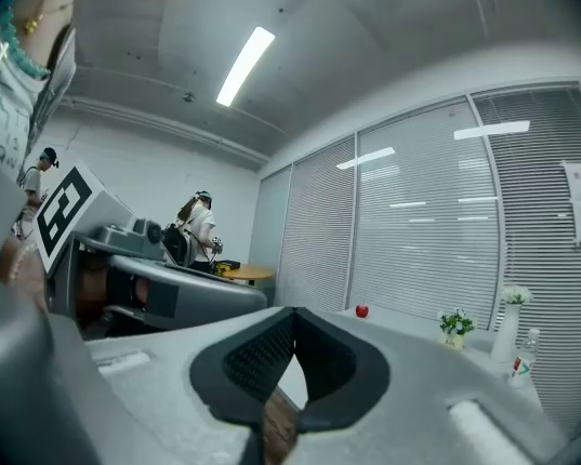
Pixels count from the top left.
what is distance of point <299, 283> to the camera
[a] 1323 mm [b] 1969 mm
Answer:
[b]
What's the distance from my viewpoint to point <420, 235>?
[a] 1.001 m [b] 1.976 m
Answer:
[a]
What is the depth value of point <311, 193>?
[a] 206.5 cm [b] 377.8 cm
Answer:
[a]
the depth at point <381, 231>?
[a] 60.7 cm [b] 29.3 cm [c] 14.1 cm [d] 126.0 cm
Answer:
[d]
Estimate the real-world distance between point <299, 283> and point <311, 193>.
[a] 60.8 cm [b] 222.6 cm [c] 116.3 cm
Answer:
[c]
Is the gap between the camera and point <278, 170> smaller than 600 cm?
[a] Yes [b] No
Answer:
[a]
